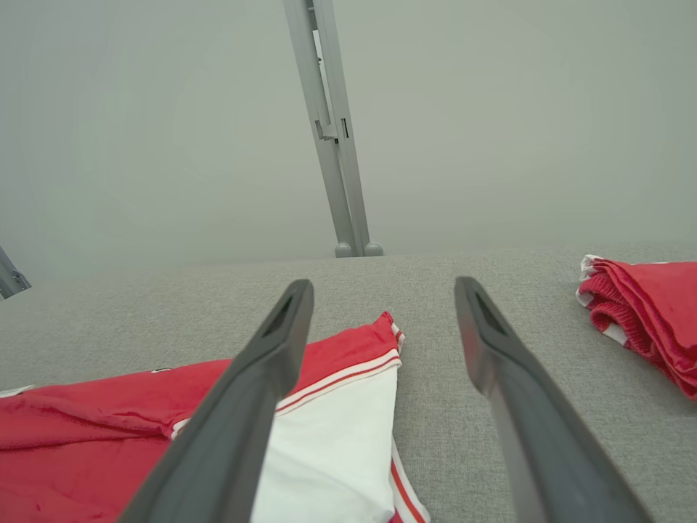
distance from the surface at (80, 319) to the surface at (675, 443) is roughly 59.0 cm
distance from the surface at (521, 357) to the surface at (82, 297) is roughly 60.6 cm
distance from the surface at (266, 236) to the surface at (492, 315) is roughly 78.9 cm
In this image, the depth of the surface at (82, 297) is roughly 51.8 cm.
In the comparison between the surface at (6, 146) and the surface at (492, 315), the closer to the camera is the surface at (492, 315).
